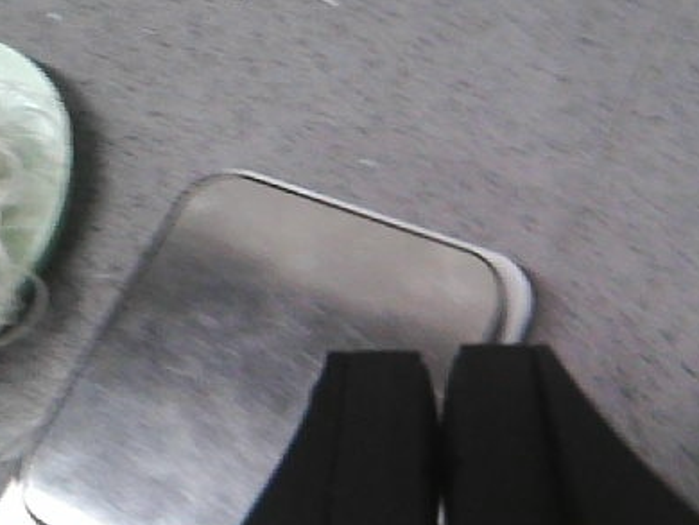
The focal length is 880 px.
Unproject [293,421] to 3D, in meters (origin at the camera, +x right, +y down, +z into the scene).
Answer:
(-0.019, 0.054, 0.312)

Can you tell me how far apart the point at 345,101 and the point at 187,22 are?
0.097 metres

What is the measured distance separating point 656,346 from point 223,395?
0.532 ft

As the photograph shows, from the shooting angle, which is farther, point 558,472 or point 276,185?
point 276,185

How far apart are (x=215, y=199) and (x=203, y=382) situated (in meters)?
0.072

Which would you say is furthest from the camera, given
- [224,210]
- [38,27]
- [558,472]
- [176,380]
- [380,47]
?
[38,27]

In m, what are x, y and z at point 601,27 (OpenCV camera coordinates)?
(0.117, -0.108, 0.395)

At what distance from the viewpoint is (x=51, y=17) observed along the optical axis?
17.91 inches

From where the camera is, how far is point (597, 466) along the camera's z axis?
8.3 cm

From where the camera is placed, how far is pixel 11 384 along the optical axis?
0.377 m

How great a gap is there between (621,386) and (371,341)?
0.317 feet

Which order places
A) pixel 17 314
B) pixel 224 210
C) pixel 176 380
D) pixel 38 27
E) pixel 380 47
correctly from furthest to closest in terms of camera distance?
pixel 38 27, pixel 380 47, pixel 17 314, pixel 224 210, pixel 176 380

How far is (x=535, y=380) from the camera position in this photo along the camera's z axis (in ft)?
0.338

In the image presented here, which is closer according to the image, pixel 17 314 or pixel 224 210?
pixel 224 210

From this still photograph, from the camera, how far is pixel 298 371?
1.045 feet

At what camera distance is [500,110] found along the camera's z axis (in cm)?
38.7

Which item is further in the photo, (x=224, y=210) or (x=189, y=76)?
(x=189, y=76)

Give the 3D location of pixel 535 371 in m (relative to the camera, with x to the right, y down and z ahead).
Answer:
(0.022, 0.013, 0.104)

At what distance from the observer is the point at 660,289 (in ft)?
1.124

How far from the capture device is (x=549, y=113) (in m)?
0.382

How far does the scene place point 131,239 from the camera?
1.295 feet

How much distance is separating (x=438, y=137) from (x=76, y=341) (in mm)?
174

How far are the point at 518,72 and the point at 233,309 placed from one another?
0.169m
